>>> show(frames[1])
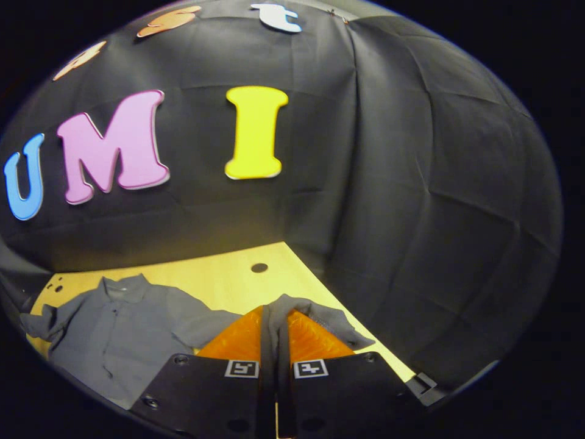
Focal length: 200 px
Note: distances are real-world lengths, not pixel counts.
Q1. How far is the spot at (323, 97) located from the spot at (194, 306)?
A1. 780 mm.

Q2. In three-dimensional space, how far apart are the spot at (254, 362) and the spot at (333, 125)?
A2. 687 mm.

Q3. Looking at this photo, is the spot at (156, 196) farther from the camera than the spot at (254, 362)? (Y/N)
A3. Y.

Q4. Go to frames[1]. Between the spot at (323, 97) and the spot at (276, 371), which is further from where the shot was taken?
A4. The spot at (323, 97).

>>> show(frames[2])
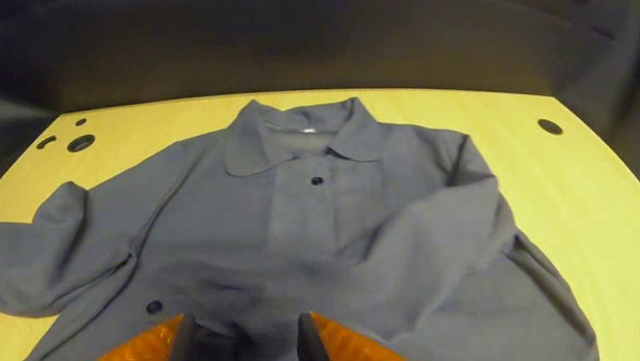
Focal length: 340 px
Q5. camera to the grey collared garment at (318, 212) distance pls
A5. 342 mm.

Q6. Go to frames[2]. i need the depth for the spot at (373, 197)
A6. 357 mm.

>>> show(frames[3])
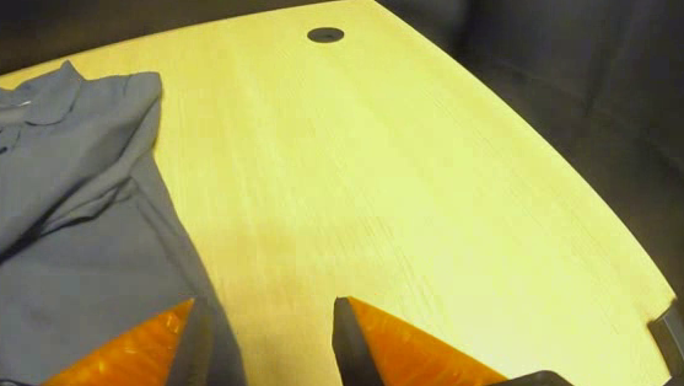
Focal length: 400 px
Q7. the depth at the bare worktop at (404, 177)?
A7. 339 mm.

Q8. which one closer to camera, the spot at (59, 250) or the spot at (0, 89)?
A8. The spot at (59, 250).

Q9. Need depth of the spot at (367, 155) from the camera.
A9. 357 mm.

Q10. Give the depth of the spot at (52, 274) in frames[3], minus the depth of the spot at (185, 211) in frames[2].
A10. -93 mm.

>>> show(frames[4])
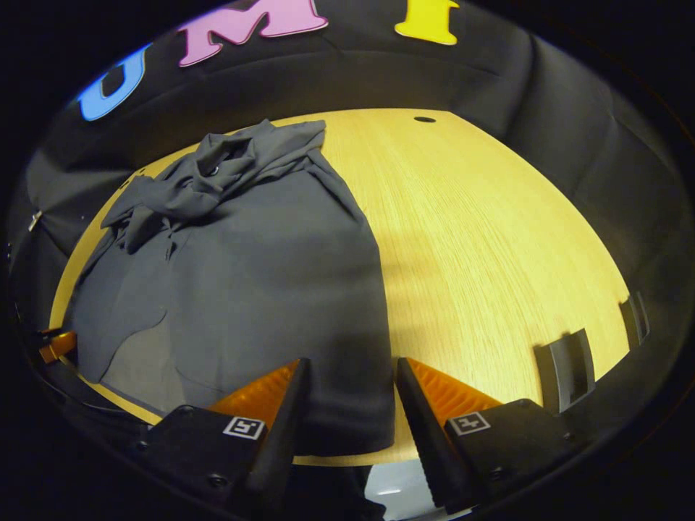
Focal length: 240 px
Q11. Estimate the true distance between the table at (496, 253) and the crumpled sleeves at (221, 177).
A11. 314 mm.

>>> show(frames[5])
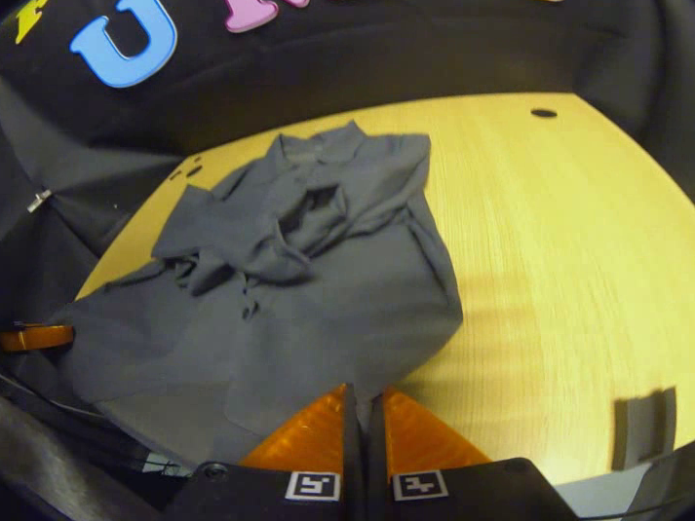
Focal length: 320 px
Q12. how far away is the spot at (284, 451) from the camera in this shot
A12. 89 mm.

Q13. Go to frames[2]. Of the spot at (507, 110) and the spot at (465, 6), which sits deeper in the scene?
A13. The spot at (507, 110).

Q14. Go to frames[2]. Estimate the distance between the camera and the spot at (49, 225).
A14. 259 mm.

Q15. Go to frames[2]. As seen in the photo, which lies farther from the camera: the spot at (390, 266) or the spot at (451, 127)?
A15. The spot at (451, 127).

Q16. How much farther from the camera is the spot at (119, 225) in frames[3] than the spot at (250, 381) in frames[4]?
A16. 152 mm.

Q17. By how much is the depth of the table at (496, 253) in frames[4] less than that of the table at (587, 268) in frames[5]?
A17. 52 mm.

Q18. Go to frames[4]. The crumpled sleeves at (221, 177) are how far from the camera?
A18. 233 mm.

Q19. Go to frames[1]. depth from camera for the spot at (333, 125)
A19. 576 mm.

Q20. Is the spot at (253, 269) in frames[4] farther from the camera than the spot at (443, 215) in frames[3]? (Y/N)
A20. N.

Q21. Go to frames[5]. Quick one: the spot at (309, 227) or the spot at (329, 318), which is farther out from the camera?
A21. The spot at (309, 227).

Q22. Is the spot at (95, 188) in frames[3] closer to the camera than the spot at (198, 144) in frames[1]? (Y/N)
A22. Y.

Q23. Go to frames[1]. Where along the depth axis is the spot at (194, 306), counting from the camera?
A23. 379 mm.

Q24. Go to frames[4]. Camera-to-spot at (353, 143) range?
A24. 356 mm.

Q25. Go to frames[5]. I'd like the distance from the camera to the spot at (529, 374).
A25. 199 mm.

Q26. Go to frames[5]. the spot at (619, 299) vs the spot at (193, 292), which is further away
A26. The spot at (193, 292).

